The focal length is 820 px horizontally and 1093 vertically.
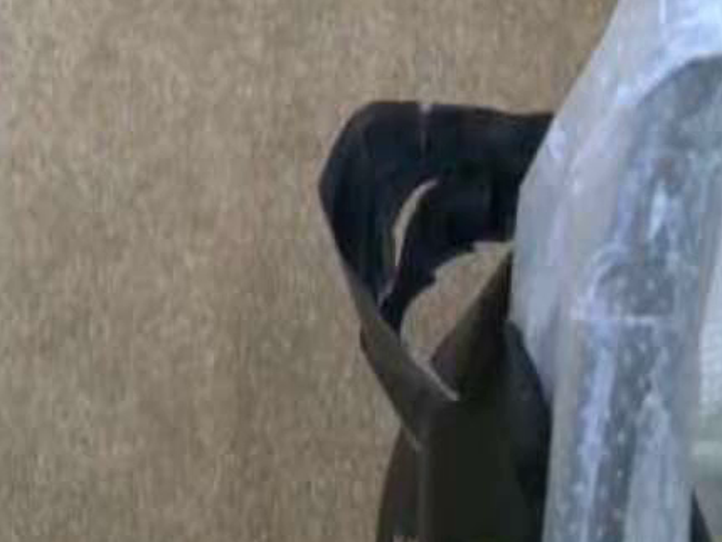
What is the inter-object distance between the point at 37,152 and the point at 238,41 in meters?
0.118

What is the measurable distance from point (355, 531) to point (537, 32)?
0.253m

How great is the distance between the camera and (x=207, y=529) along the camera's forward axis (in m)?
0.394

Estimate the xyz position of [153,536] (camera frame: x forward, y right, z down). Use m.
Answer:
(0.392, -0.097, 0.095)

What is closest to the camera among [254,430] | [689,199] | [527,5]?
[689,199]

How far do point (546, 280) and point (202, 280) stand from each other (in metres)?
0.330

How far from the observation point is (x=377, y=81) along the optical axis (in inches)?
19.11

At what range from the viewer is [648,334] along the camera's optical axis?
0.103 metres

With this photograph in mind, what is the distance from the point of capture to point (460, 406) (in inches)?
5.21

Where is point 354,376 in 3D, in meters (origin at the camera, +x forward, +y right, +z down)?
(0.421, -0.003, 0.041)

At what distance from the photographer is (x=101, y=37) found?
49.4 cm

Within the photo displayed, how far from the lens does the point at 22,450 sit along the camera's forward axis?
0.407m

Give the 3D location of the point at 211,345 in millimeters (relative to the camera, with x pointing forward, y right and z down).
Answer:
(427, -75, 30)

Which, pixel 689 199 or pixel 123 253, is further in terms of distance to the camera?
pixel 123 253

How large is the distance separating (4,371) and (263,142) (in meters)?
0.159

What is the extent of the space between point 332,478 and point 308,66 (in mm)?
185

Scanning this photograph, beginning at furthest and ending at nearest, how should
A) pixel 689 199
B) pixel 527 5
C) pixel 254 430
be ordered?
1. pixel 527 5
2. pixel 254 430
3. pixel 689 199

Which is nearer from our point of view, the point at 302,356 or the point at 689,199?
the point at 689,199

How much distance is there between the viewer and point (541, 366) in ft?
0.420

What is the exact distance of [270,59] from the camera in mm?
490

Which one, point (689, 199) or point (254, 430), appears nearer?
point (689, 199)

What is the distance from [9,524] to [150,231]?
13.0 cm

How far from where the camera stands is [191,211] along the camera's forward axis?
0.455 meters
